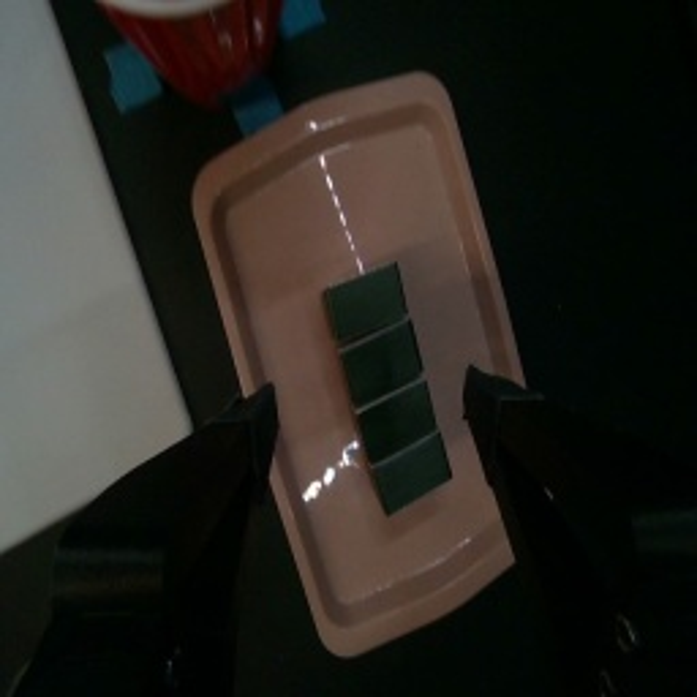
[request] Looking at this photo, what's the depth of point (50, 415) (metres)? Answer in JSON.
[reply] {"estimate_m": 0.21}
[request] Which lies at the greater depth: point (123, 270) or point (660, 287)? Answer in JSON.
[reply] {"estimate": "point (660, 287)"}
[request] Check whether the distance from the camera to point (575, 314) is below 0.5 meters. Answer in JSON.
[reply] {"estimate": true}
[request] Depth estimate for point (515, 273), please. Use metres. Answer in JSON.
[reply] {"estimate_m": 0.25}
